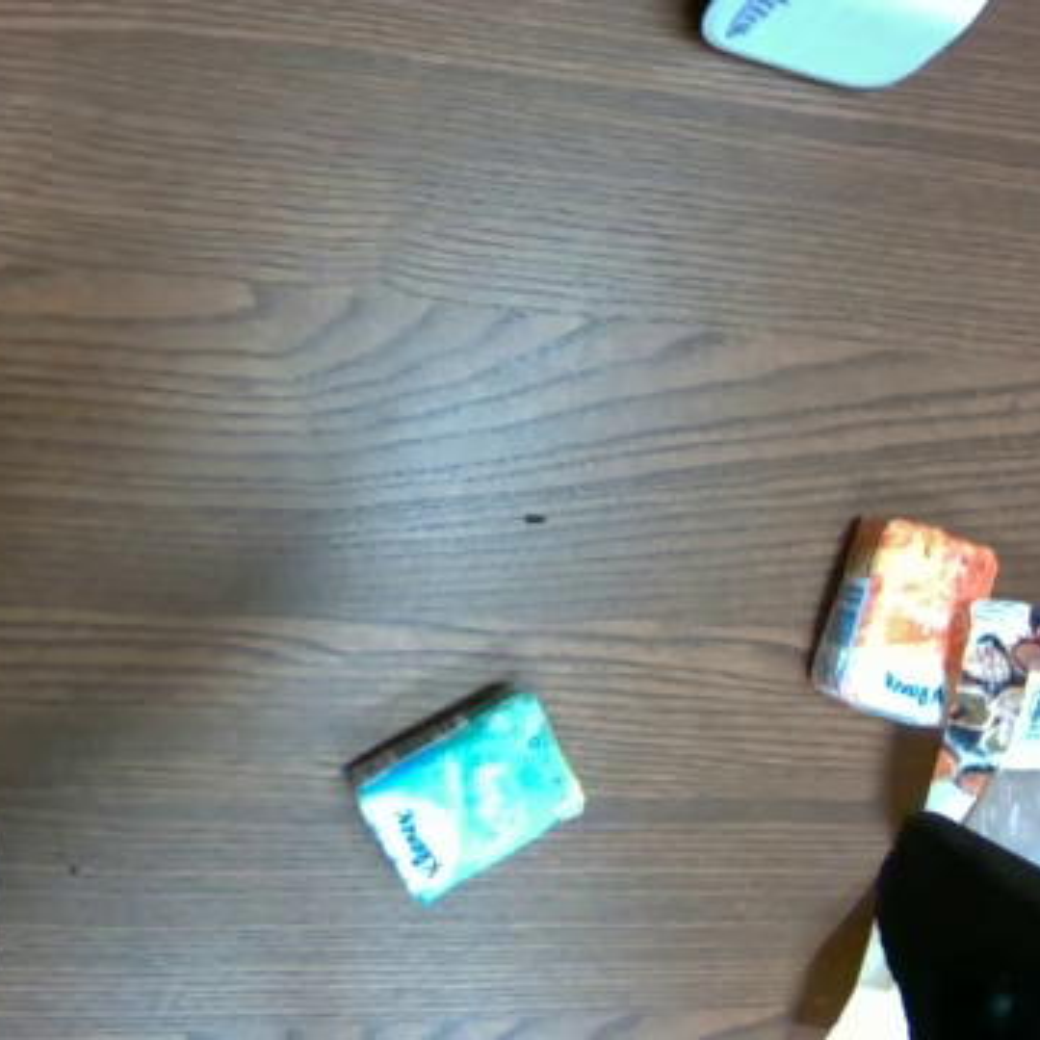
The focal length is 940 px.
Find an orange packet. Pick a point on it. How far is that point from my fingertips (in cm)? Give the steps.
Where the fingertips would meet: at (418, 855), depth ≈ 9.5 cm
Orange packet: at (920, 573), depth ≈ 36.9 cm
Forward = object depth - fingertip depth = 36.9 - 9.5 = 27.4 cm
Right of the fingertips ≈ 19.5 cm
Down from the fingertips ≈ -1.4 cm
Distance = √(forward² + right² + down²) = √(27.4² + 19.5² + (-1.4)²) = 33.7 cm
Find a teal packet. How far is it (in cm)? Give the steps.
Location: (469, 784)
Edge pixels: (380, 839), (553, 740)
Apparent span = √((553 - 380)² + (839 - 740)²) = 199 px
True span ≈ 7.2 cm
Depth = focal length · true span / apparent span = 940 · 7.2 / 199 = 34.0 cm
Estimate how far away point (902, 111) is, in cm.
38.8
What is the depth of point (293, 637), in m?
0.36
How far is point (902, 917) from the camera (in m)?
0.09
